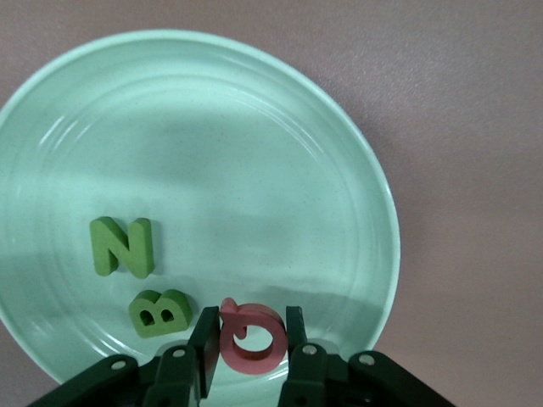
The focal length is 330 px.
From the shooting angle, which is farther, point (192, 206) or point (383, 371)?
point (192, 206)

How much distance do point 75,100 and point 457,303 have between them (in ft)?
0.699

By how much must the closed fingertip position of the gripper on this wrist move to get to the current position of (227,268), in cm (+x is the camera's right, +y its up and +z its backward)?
(-1.3, 2.6, -0.9)

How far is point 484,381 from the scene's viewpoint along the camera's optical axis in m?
0.184

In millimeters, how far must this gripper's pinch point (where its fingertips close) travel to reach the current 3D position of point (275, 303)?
18

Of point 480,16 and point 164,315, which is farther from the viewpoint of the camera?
point 164,315

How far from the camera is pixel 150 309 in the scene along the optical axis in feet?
0.574

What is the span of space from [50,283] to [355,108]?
18.3 cm

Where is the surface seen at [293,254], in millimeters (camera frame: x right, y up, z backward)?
(10, -25, -168)

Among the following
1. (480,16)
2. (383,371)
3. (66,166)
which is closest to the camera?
(383,371)

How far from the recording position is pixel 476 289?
0.170m

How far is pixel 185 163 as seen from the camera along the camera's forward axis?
16.0 cm

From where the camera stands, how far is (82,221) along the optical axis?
0.171 m

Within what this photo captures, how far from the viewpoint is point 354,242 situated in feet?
0.521

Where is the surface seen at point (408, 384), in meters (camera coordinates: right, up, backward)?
(0.040, -0.053, -0.096)

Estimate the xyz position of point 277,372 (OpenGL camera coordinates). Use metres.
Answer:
(0.002, -0.092, -0.179)

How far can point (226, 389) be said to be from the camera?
0.607 ft

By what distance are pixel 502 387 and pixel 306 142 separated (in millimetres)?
178

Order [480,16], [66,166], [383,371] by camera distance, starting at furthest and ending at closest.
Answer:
[66,166]
[480,16]
[383,371]

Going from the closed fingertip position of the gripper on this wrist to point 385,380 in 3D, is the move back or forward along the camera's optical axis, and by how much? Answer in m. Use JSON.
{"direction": "back", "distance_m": 0.066}

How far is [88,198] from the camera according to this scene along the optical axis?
6.60 inches

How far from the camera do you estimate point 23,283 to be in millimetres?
169

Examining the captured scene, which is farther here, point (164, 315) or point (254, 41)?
point (164, 315)

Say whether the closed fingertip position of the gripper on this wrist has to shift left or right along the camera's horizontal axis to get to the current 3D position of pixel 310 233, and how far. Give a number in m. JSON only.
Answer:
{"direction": "right", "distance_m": 0.029}

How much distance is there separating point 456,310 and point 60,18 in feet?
0.799

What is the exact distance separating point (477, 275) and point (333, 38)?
137 mm

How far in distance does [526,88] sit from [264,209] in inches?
5.11
